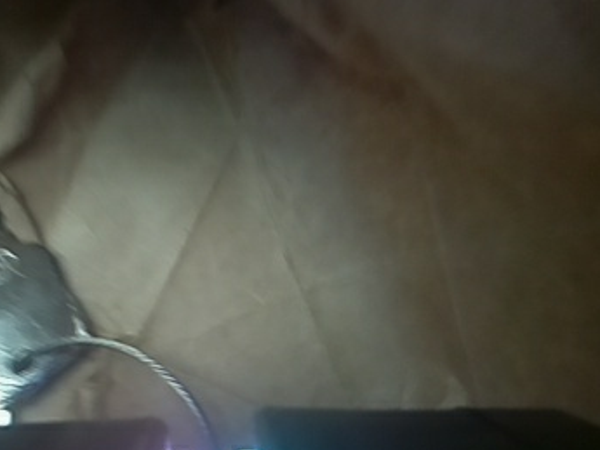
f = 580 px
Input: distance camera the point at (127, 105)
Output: 12.2 centimetres
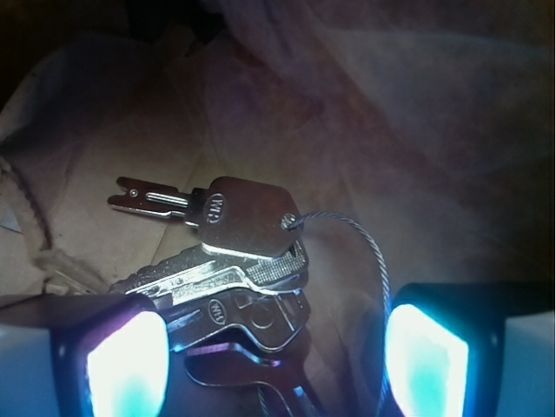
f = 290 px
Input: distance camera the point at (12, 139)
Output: 6.1 centimetres
